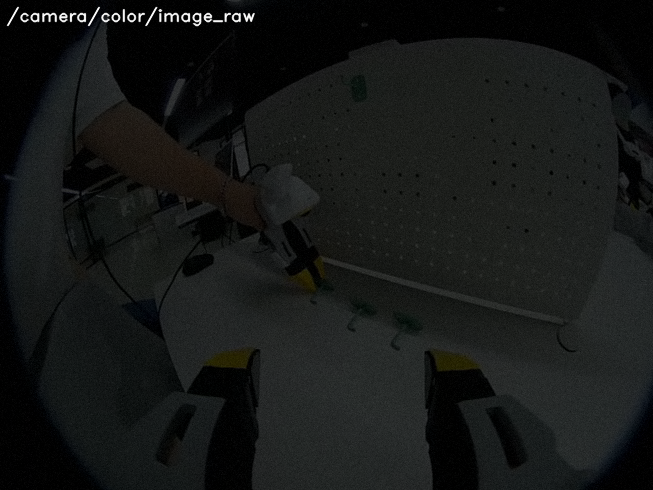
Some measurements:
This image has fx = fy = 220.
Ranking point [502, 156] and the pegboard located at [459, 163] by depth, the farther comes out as the pegboard located at [459, 163].
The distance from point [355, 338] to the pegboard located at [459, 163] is 25.6 cm.
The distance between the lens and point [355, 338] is 26.0 cm.
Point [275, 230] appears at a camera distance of 31.2 cm.
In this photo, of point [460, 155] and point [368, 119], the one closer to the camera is point [460, 155].
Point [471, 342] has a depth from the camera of 21.6 cm.
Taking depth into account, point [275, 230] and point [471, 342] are 31.4 cm apart.
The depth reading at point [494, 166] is 19.2 cm.
